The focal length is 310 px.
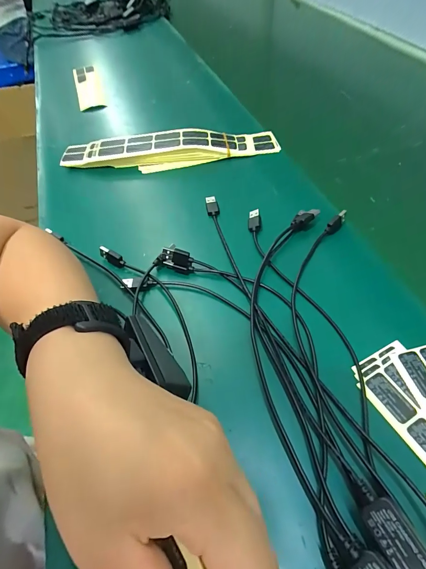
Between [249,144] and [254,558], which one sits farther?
[249,144]

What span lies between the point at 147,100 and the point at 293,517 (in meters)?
0.873

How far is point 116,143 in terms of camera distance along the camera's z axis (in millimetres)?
432

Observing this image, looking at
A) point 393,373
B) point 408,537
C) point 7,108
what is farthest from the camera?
point 7,108

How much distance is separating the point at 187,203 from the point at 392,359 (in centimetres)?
31.3

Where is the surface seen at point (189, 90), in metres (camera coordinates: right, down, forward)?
(-0.050, -0.416, 0.658)

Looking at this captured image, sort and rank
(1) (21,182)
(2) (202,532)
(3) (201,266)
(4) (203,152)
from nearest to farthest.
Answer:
(2) (202,532), (3) (201,266), (4) (203,152), (1) (21,182)

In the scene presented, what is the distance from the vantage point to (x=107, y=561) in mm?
108

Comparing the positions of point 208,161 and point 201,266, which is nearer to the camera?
point 201,266

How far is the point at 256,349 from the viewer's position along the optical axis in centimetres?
27.7

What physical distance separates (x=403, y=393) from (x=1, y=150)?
125.9cm

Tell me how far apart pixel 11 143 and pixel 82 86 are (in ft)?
1.669

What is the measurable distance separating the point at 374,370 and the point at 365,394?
0.92 inches

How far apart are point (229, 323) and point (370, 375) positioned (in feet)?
0.430

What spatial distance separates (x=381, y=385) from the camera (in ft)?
0.809

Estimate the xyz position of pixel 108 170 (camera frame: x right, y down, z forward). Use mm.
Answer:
(-150, -163, 439)

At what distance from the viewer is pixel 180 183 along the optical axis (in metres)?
0.424

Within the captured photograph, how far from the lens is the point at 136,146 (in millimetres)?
433

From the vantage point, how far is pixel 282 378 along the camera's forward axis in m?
0.251

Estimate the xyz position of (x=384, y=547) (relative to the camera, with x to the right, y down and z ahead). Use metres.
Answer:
(0.097, 0.148, 0.173)

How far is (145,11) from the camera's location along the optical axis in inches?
32.01

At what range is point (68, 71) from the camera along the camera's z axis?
0.631 meters

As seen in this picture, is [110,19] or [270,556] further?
[110,19]
